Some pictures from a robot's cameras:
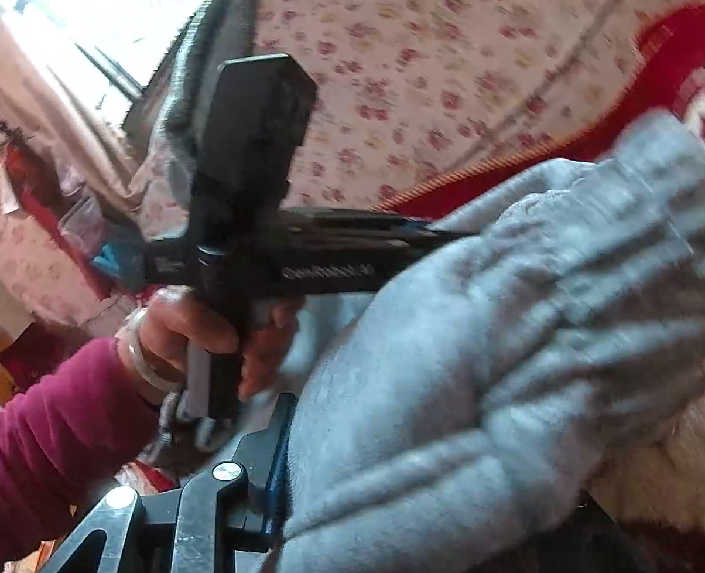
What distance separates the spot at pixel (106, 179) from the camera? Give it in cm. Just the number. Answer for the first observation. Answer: 101.3
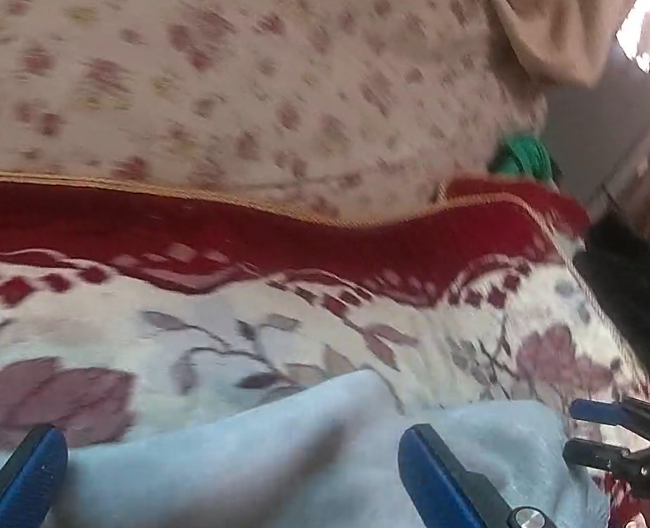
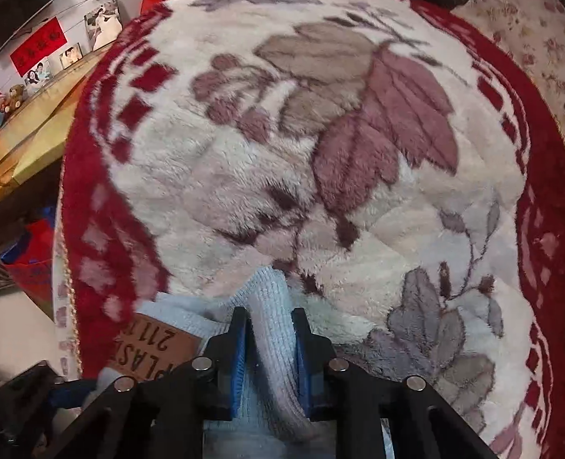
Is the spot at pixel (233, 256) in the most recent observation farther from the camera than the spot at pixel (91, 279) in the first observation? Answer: no
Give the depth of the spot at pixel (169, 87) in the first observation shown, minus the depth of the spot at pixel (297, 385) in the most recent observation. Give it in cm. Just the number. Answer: 93.4
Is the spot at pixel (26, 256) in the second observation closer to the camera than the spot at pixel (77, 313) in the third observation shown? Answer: no
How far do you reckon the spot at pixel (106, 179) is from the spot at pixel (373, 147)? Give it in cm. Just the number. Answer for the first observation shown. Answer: 103.6
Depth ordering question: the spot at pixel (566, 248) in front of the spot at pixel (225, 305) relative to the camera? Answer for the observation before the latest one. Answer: no
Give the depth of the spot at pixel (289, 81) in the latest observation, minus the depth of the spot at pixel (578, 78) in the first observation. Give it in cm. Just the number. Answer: -18.6
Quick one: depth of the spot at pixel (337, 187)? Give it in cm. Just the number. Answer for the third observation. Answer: 14.4
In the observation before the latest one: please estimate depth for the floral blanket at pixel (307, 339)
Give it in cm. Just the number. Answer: 32.8
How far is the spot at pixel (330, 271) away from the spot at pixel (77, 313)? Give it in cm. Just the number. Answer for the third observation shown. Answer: 18.8
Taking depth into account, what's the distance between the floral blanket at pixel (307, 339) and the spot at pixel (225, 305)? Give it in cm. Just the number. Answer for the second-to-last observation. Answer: 6.8
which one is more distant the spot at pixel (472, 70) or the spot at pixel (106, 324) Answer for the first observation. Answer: spot at pixel (106, 324)
